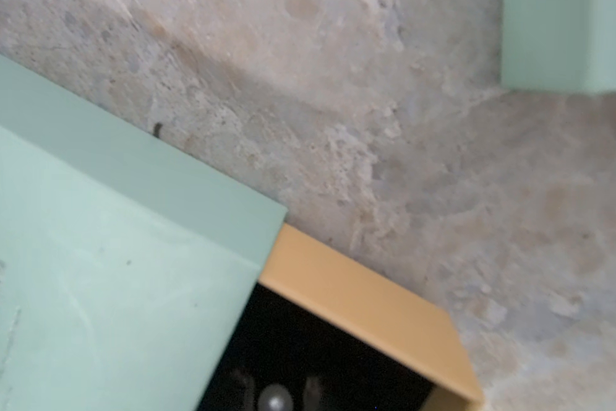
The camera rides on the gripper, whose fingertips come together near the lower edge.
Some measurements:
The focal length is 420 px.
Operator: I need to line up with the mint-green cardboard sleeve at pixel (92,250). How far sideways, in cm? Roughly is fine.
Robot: Left by 4 centimetres.
